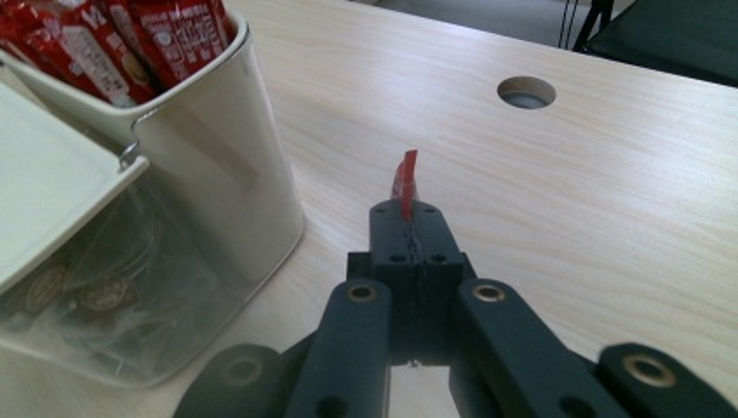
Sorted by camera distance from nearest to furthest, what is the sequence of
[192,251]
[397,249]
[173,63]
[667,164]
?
[397,249] → [173,63] → [192,251] → [667,164]

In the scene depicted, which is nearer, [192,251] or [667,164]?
[192,251]

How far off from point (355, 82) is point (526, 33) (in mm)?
1717

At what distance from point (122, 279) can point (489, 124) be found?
0.906 ft

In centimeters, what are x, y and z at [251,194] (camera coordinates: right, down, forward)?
(-5.8, -0.7, 18.7)

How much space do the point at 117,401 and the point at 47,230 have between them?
127 mm

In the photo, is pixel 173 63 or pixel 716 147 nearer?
pixel 173 63

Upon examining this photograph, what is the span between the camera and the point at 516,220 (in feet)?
0.822

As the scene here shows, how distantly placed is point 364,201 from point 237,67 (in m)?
0.141

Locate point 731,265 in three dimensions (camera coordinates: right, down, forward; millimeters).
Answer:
(210, 33, 217)

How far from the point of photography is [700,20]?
828 mm

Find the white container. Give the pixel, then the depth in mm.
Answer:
[216,166], 161 mm

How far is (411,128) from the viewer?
320 millimetres

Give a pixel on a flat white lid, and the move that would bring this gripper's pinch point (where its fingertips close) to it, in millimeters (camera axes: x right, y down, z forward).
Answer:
(54, 199), offset (-116, -10, 16)

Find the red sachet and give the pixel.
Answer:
(404, 183)

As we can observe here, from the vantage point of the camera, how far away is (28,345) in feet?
0.482

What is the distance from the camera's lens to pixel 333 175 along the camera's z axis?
29.2cm

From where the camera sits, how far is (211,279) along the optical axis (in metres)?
0.192

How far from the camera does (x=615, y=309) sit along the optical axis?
20.7 cm

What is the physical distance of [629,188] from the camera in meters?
0.258
